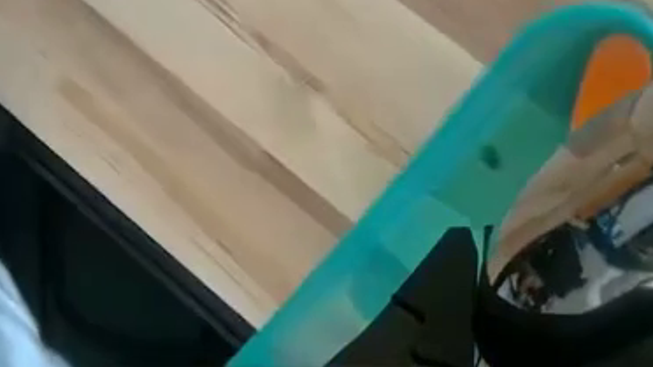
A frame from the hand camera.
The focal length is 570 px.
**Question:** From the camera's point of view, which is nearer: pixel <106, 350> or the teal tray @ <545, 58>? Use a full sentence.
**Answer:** Of pixel <106, 350> and the teal tray @ <545, 58>, the lower depth value goes to the teal tray @ <545, 58>.

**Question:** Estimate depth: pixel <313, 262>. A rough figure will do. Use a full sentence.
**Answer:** The range from the camera to pixel <313, 262> is 263 millimeters.

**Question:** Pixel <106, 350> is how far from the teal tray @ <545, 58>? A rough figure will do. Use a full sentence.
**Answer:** Measured point to point, the teal tray @ <545, 58> and pixel <106, 350> are 568 millimeters apart.

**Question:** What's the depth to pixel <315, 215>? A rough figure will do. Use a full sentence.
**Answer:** The estimated depth of pixel <315, 215> from the camera is 250 millimeters.

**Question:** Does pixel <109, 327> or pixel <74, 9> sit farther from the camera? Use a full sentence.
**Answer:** Of pixel <109, 327> and pixel <74, 9>, the one with the larger depth is pixel <109, 327>.

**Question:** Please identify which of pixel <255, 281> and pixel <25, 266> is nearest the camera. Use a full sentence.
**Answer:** Pixel <255, 281> and pixel <25, 266> differ in depth, and the closer of them is pixel <255, 281>.

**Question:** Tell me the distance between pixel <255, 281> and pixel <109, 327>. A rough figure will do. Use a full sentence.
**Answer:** The segment joining pixel <255, 281> and pixel <109, 327> has a length of 359 millimeters.

